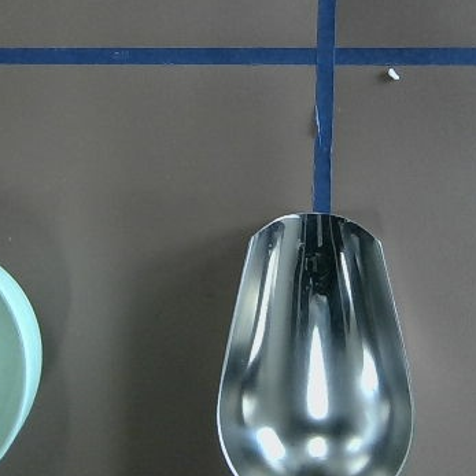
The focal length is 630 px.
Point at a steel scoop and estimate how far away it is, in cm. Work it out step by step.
Location: (313, 399)
Edges: (227, 346), (402, 346)
Size in pixels = 402 - 227 = 175 px
Real size ≈ 9.1 cm
Distance from the camera = focal length · real size / size in pixels = 630 · 9.1 / 175 = 32.8 cm
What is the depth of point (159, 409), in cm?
36.4
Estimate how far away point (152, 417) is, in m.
0.364
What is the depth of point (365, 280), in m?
0.339
